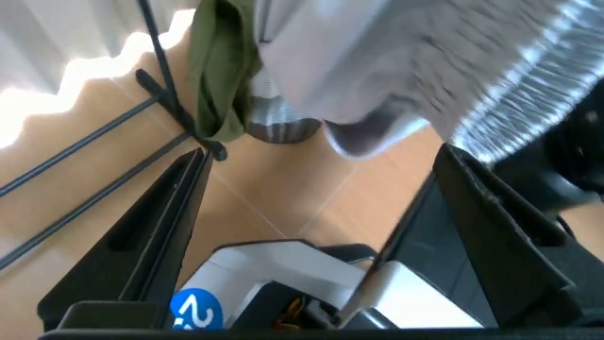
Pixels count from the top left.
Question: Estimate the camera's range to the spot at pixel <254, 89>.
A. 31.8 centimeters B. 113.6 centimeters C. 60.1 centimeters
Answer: C

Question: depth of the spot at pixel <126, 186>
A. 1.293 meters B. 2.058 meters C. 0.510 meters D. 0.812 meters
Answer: D

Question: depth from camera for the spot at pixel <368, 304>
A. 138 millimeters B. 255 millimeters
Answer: B

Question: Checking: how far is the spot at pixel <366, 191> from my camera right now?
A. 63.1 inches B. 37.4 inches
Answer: B

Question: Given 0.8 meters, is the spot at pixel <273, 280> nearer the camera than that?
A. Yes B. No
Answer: A

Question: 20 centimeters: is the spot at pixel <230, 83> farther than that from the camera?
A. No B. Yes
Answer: B

